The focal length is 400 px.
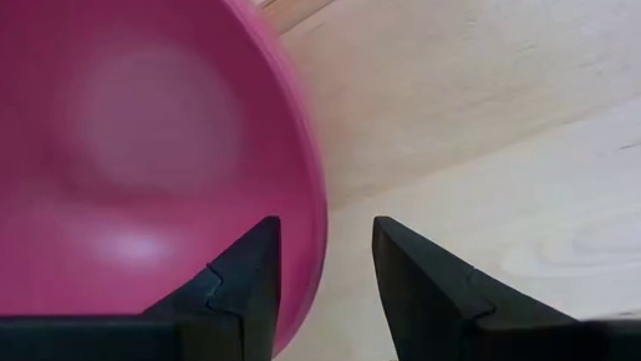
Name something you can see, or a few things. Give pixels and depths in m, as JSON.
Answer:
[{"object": "glossy pink bowl", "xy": [93, 138], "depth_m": 0.177}]

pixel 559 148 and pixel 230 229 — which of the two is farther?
pixel 230 229

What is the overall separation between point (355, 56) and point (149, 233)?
0.410ft

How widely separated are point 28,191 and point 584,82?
0.234m

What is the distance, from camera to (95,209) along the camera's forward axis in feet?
0.619

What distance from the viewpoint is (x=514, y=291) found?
0.068 meters

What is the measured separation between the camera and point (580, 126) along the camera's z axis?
152mm

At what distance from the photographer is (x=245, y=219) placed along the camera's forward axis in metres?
0.173

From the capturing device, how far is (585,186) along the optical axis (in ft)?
0.531

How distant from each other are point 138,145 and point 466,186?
143 mm

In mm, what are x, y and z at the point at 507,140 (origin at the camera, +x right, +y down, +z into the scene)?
(71, -16, 158)

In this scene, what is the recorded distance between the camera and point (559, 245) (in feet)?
0.575

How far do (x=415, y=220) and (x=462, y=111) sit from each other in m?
0.052

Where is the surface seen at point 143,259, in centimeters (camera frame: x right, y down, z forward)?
(-8.4, 3.7, 18.6)

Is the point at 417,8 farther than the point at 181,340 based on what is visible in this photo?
Yes

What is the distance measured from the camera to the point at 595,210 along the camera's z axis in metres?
0.166

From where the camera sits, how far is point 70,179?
0.183m

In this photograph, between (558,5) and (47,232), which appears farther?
(47,232)
